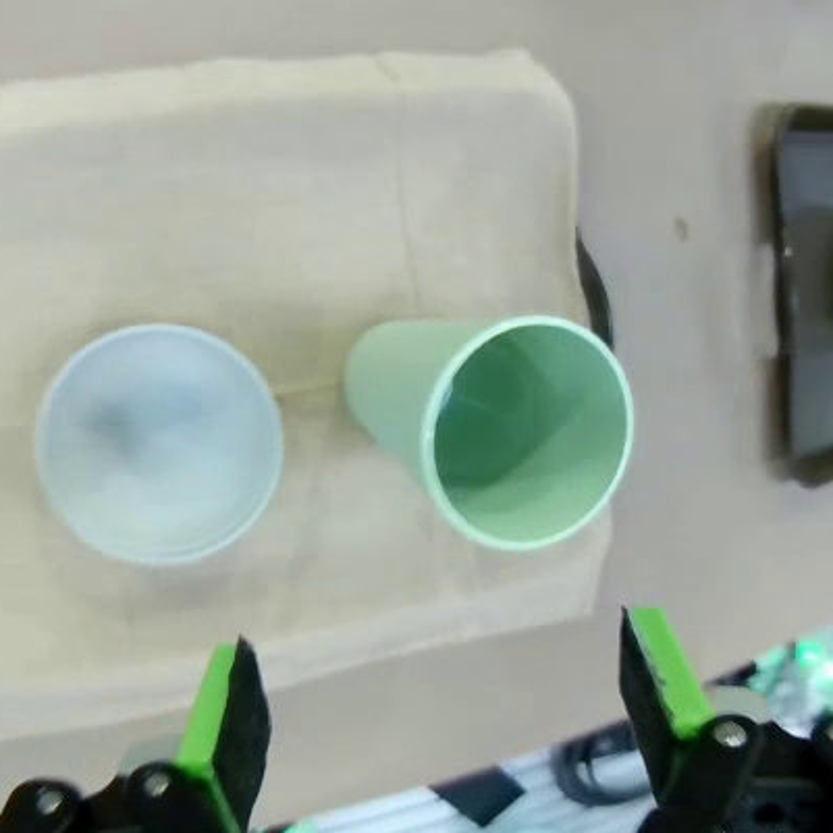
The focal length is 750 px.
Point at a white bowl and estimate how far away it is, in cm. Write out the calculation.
Pixel: (158, 422)
Opposite edges: (158, 325), (158, 563)
Size in the image = 563 − 325 = 238 px
Real size ≈ 11.9 cm
Depth = focal length × real size ÷ size in the image = 750 × 11.9 ÷ 238 = 37.5 cm
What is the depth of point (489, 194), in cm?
42.3
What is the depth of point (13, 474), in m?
0.350
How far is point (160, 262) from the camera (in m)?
0.363
